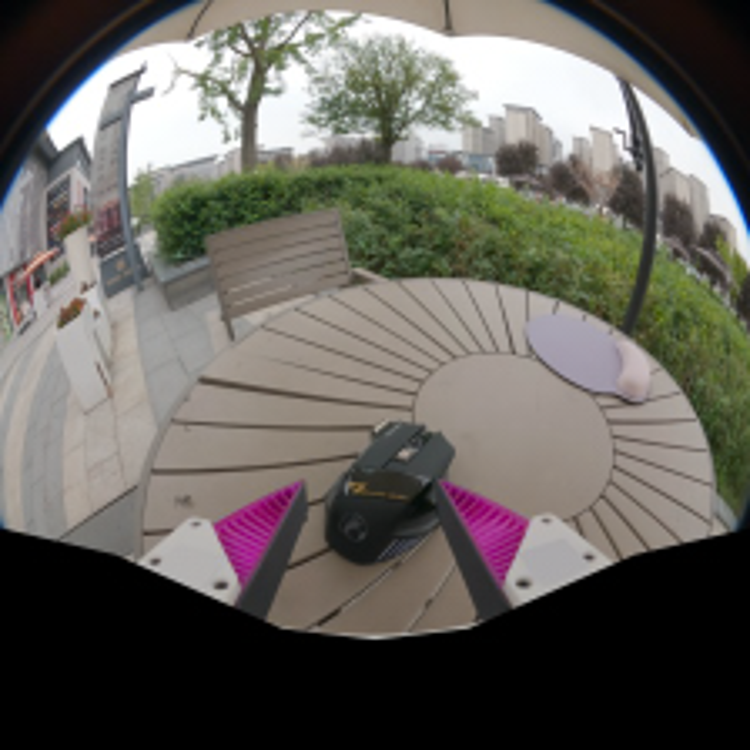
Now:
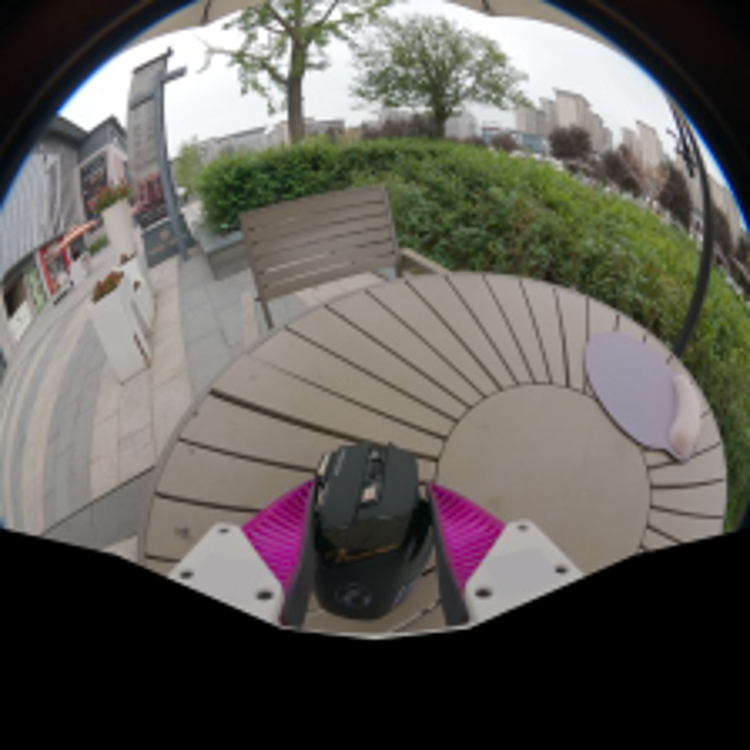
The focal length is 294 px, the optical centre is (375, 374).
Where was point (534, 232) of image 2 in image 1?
[477, 248]
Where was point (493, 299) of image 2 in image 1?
[440, 295]
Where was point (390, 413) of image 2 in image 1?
[363, 380]
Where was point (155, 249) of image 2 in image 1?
[112, 280]
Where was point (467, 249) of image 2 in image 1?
[413, 269]
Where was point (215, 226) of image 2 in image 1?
[169, 256]
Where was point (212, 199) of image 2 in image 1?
[168, 228]
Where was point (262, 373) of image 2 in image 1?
[246, 361]
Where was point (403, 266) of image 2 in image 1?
[356, 282]
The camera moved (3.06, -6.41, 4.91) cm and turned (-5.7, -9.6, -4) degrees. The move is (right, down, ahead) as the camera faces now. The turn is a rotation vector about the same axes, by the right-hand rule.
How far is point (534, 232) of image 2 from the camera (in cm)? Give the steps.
Same point in image 1: (477, 248)
Lens distortion: too large to triangulate
Depth by eye ≈ 146.6 cm
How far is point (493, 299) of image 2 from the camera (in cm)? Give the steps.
Same point in image 1: (440, 295)
Lens distortion: too large to triangulate
Depth by eye ≈ 43.5 cm
